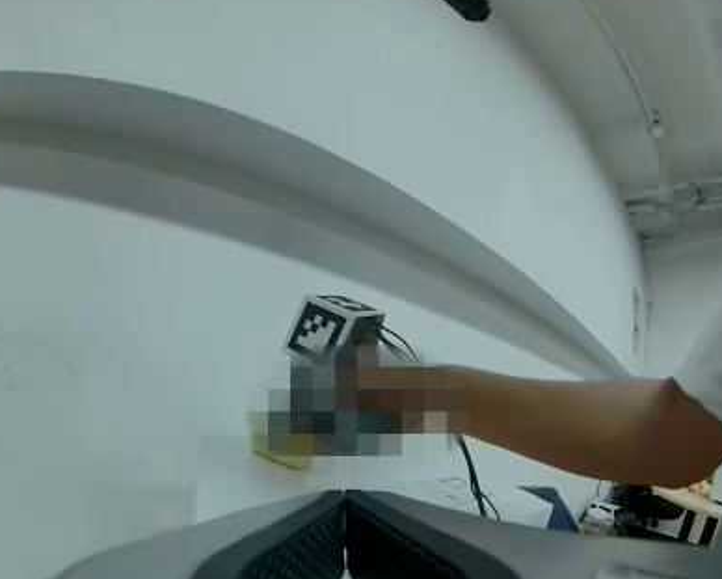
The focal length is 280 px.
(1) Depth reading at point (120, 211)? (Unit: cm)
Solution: 44.2cm.
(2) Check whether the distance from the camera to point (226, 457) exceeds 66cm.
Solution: No.
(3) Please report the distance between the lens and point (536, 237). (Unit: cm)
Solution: 89.2cm.
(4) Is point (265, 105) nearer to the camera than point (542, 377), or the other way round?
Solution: Point (265, 105).
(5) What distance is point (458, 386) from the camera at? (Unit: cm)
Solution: 23.6cm.
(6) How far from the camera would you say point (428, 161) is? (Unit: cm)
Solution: 65.3cm.
